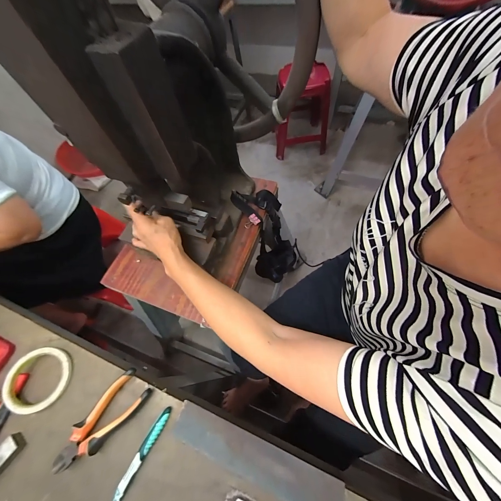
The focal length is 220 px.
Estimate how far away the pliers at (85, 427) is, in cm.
35.0
